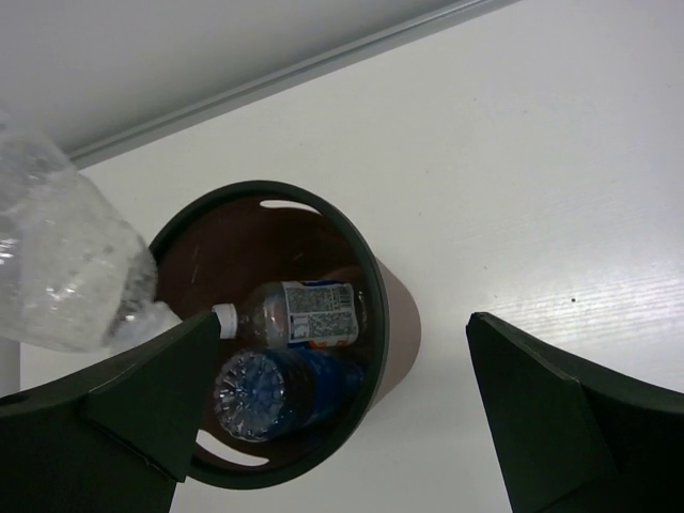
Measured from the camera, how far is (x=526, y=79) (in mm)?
482

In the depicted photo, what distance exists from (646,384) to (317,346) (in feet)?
1.048

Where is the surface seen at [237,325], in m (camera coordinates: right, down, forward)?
(-0.099, 0.056, 0.372)

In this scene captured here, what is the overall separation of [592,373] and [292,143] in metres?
0.530

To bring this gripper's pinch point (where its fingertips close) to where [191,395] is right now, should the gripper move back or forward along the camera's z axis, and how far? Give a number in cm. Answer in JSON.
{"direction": "back", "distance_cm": 2.5}

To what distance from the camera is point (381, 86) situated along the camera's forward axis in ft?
1.777

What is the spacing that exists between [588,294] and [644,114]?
0.199 metres

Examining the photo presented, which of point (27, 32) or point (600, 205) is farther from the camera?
point (27, 32)

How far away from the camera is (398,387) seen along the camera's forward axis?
47.0 centimetres

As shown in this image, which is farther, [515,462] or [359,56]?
[359,56]

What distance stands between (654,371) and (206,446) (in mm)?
405

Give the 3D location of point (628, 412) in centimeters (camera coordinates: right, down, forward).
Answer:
(4.4, 2.4, 6.6)

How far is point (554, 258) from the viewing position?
1.445 ft

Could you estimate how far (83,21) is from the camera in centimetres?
50.9

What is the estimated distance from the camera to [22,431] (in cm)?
6.1

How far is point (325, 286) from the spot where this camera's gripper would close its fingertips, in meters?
0.249

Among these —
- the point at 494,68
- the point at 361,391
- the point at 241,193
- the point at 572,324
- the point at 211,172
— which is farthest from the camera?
the point at 211,172

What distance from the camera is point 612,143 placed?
17.36 inches

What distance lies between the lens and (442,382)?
1.495 feet

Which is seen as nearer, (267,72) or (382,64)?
(382,64)

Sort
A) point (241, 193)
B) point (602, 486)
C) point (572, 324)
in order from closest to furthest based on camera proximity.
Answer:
1. point (602, 486)
2. point (241, 193)
3. point (572, 324)

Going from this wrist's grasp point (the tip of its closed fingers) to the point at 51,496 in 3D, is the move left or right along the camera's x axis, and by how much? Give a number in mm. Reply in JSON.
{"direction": "left", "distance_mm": 45}

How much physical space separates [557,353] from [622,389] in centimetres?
2.3

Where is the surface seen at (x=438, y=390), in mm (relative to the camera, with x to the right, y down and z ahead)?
(96, 140, 455)

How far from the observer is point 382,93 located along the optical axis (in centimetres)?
53.9

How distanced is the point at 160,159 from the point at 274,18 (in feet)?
0.880

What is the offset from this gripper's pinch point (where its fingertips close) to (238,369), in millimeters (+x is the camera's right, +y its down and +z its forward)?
(-75, 54, 146)
